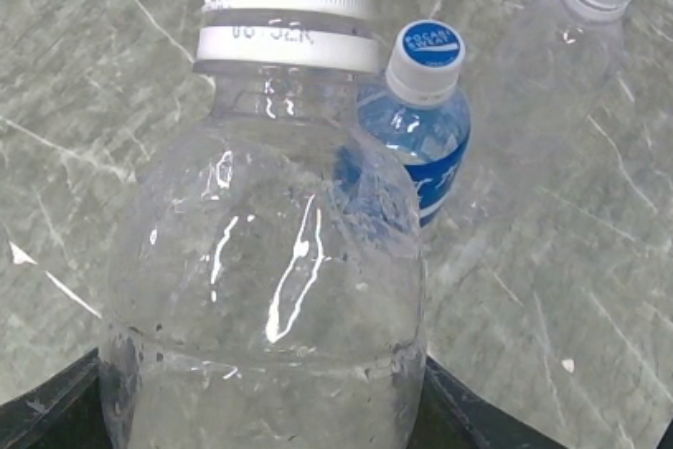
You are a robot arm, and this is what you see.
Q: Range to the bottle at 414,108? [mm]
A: 288
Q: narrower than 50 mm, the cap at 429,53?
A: Yep.
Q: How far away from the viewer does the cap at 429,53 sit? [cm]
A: 27.1
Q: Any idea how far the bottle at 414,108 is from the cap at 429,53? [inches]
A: 1.0
